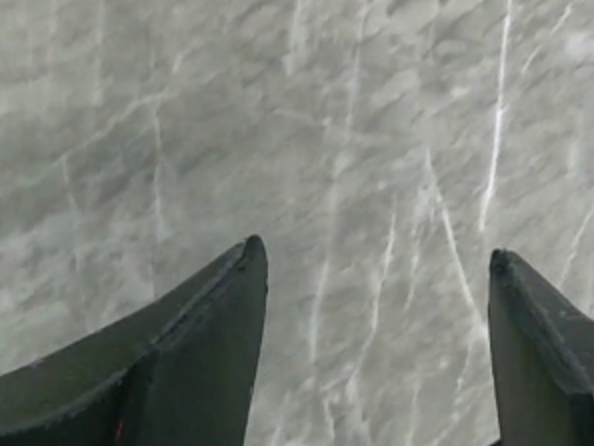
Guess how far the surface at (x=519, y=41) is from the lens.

~0.350 m

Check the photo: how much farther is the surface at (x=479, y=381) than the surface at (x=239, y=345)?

~0.236 m

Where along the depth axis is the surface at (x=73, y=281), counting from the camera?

~0.280 m

